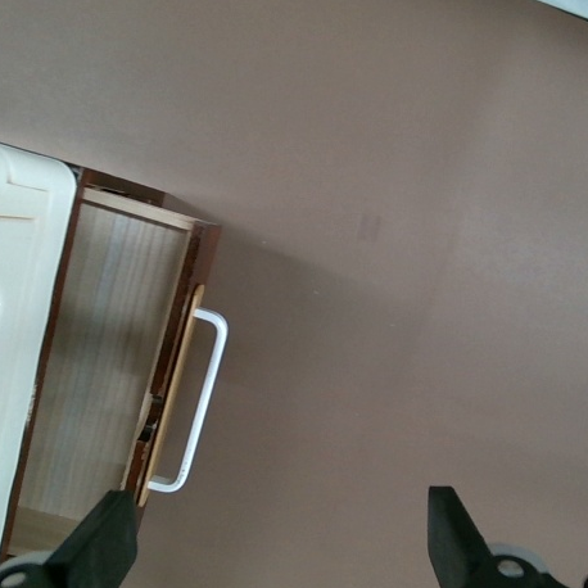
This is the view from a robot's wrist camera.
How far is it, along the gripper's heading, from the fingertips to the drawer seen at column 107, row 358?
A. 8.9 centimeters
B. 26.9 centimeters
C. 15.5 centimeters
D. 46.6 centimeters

B

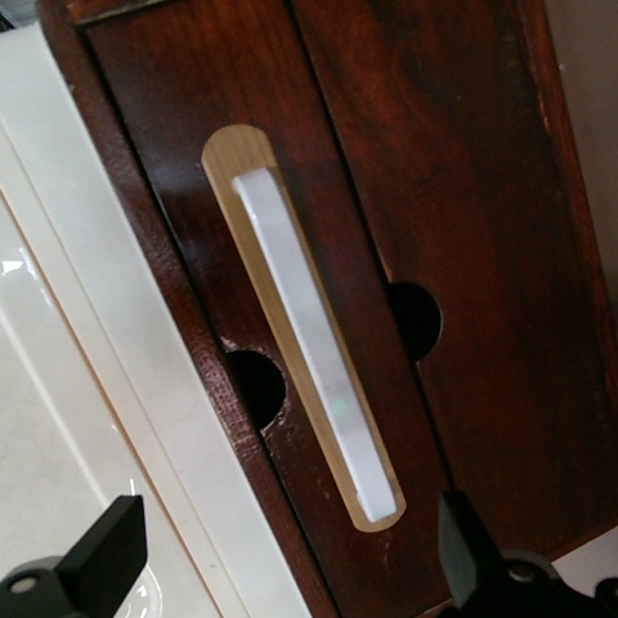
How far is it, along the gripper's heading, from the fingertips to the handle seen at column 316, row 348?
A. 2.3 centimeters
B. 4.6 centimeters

B

